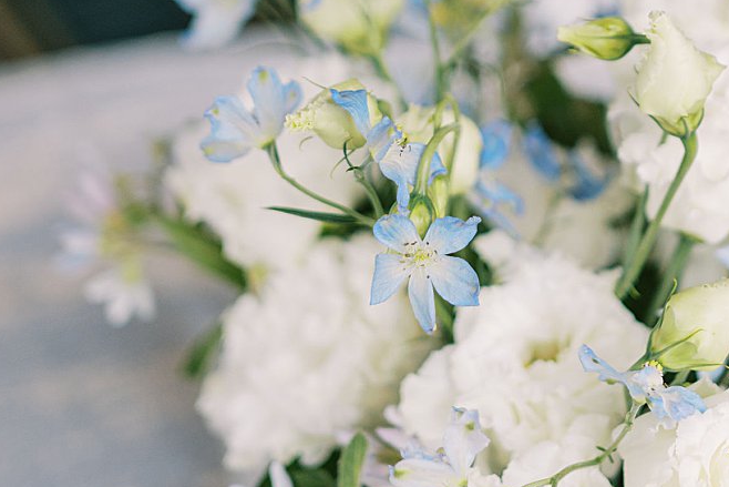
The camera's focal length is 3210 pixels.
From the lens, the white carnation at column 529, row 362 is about 857 millimetres away.
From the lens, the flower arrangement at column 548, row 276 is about 864 millimetres away.
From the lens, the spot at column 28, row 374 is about 1159 millimetres away.
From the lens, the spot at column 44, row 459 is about 1117 millimetres away.
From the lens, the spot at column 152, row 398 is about 1146 millimetres away.
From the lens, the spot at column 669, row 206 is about 884 millimetres away.
